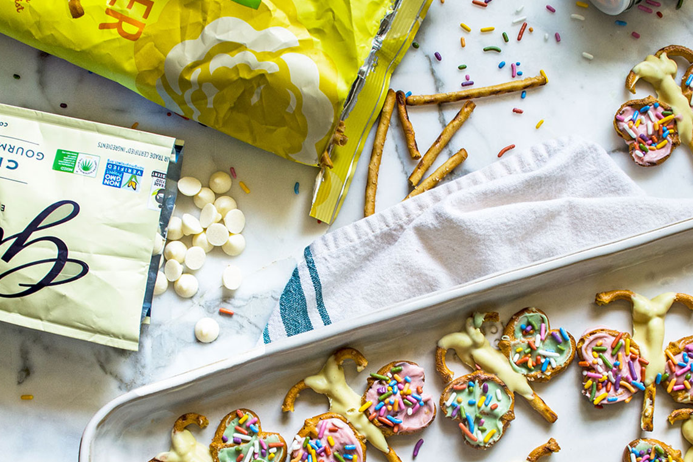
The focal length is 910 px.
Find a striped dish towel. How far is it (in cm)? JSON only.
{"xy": [473, 231], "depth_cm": 51.7}
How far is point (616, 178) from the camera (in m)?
0.528
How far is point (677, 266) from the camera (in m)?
0.523
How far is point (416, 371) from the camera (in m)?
0.503
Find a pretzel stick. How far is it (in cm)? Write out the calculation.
Position in the image: (478, 92)
Edge pixels: (406, 103), (546, 80)
Size in pixels = √((546 - 406)² + (103 - 80)²) = 142 px
Actual size ≈ 8.5 cm
Depth = focal length × actual size / size in pixels = 910 × 8.5 / 142 = 54.5 cm
